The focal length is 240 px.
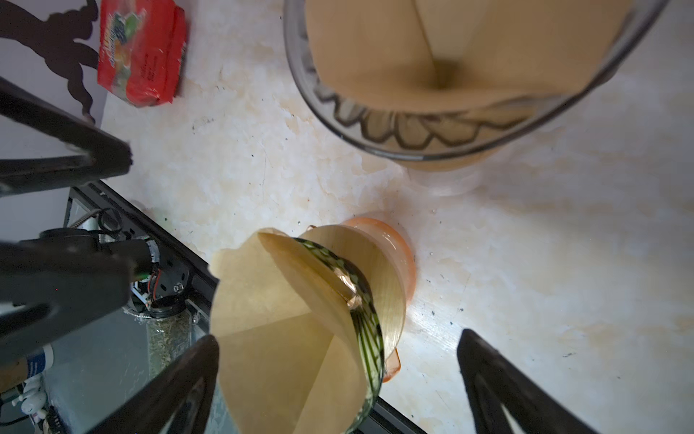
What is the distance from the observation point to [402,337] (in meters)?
0.251

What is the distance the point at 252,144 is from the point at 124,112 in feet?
1.031

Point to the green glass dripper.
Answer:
(371, 330)

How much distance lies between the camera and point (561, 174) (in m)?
0.201

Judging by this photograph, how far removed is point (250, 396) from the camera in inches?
5.28

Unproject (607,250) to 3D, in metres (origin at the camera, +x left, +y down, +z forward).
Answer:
(-0.211, 0.033, 0.190)

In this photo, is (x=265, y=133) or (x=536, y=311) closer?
(x=536, y=311)

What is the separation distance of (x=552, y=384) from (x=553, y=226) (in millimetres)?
123

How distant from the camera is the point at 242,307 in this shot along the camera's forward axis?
5.64 inches

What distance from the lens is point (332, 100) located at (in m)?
0.085

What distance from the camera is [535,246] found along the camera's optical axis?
0.208m

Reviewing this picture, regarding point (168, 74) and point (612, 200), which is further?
point (168, 74)

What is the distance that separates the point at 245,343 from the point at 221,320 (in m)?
0.020

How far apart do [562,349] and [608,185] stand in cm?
12.9

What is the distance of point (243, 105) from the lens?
0.336m

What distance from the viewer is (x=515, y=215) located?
0.213 meters

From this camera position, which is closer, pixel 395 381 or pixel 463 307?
pixel 463 307

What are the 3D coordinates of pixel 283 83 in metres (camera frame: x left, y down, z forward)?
(0.068, -0.146, 0.310)
